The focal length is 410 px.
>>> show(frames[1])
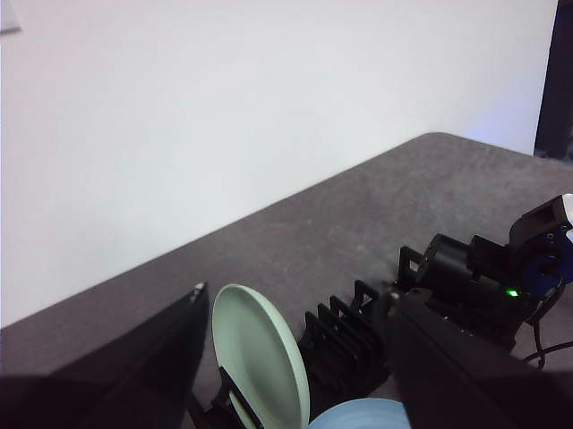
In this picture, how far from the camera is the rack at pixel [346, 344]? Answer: about 0.533 m
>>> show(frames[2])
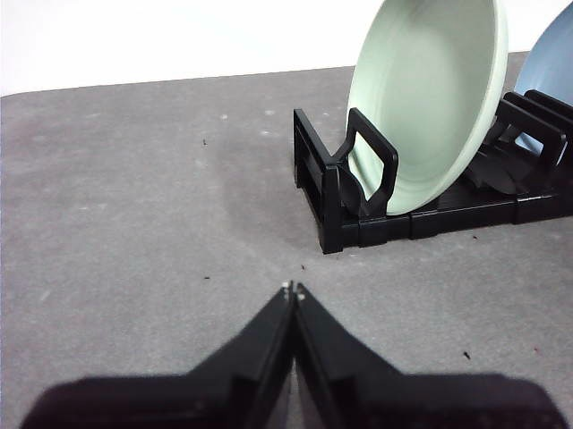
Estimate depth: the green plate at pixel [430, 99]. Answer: about 0.331 m
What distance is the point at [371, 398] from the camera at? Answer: about 0.053 m
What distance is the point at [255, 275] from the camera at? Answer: about 0.304 m
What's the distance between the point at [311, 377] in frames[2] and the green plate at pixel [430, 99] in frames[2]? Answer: about 0.292 m
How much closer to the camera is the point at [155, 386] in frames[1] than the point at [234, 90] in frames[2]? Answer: 0.567 m
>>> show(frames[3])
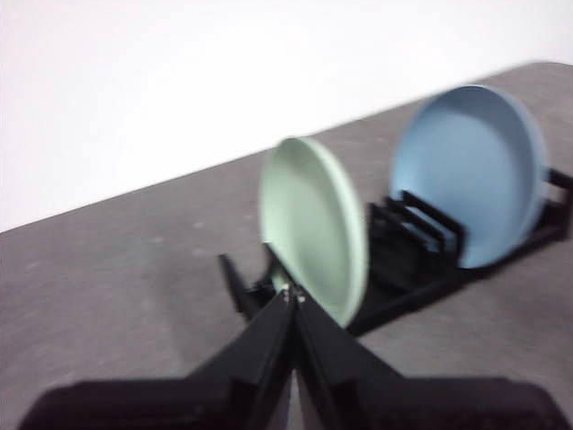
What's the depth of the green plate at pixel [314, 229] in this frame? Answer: about 0.432 m
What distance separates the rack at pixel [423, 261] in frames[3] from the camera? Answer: about 0.436 m
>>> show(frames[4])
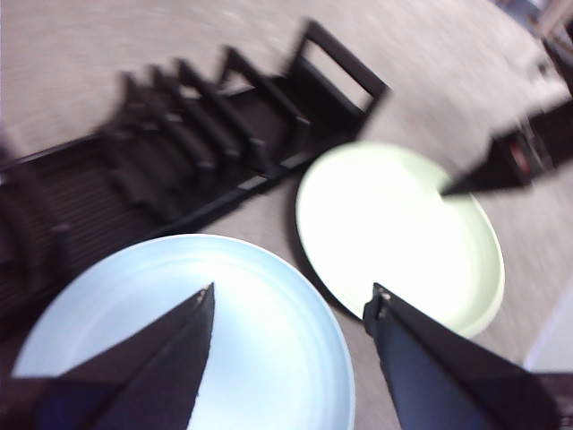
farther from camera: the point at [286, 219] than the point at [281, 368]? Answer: yes
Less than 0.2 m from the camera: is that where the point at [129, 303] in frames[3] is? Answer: no
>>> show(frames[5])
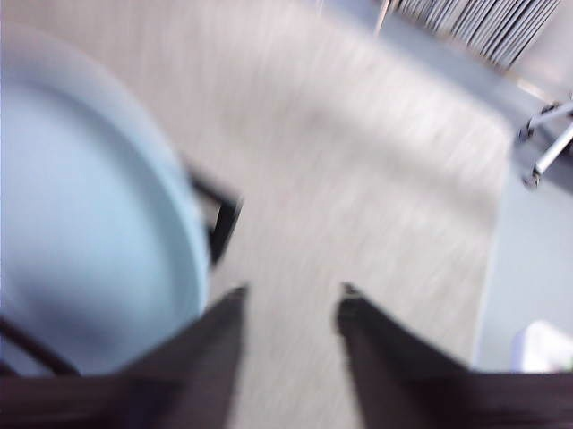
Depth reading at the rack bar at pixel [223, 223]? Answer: about 0.338 m
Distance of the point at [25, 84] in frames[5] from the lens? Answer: about 0.233 m
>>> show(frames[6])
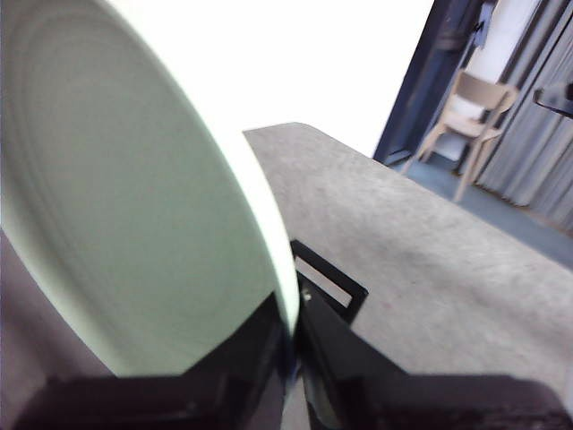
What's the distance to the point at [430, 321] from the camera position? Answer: about 0.587 m
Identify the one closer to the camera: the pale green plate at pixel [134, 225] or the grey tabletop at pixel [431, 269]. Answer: the pale green plate
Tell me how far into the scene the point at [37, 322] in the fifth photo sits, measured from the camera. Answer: about 0.247 m
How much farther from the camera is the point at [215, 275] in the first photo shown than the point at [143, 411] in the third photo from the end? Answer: 0.719 m
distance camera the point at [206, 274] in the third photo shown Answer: about 0.543 m
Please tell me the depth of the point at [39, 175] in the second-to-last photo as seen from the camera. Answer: about 0.249 m
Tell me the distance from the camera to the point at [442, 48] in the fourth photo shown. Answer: about 0.632 m
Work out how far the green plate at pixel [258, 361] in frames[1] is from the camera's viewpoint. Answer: about 0.513 m
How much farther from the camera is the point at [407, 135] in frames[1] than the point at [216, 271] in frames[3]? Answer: 0.628 m
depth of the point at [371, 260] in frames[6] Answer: about 0.676 m
